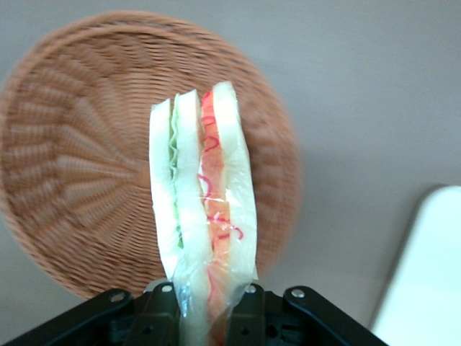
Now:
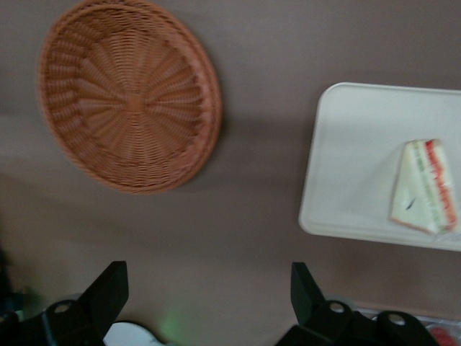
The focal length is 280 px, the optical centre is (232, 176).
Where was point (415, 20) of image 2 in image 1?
out of view
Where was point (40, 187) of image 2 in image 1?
out of view
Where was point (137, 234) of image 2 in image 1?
out of view
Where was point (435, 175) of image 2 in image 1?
out of view
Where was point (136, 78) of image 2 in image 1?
hidden
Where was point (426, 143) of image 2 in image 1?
out of view
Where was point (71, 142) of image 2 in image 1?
[34, 222]
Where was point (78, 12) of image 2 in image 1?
[90, 30]
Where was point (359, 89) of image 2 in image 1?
out of view
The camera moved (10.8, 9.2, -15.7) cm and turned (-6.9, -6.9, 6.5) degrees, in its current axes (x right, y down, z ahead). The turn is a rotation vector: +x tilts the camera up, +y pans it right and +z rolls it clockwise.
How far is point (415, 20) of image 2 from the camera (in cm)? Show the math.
In image 1: out of view, so can't triangulate
Depth ≈ 38.4 cm
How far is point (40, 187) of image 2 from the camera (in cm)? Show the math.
In image 1: out of view, so can't triangulate
Depth ≈ 56.8 cm
